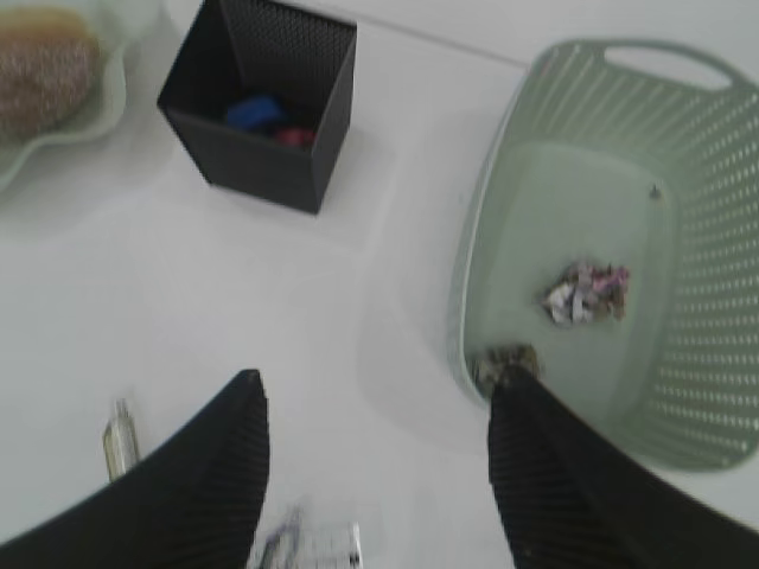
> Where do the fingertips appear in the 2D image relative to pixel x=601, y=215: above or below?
In the 2D image, the fingertips are below pixel x=601, y=215.
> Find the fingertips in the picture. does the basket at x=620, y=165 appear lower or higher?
In the picture, the basket at x=620, y=165 appears higher than the fingertips.
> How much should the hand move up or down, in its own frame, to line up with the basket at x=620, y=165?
You'd move 27 millimeters down.
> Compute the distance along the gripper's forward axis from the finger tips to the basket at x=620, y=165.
Still 268 millimeters.
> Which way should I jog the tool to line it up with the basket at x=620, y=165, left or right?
Right for the basket at x=620, y=165.
